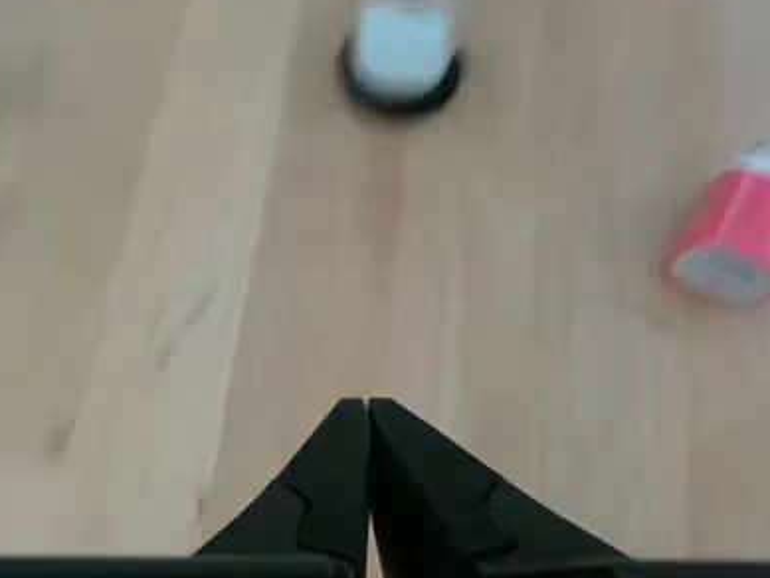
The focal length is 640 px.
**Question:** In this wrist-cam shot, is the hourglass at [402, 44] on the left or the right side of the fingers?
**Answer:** Right.

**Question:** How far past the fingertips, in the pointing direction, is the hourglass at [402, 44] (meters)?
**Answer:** About 0.133 m.

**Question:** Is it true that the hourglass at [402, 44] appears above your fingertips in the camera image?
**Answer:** Yes.

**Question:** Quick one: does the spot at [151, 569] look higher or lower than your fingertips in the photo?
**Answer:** Lower.

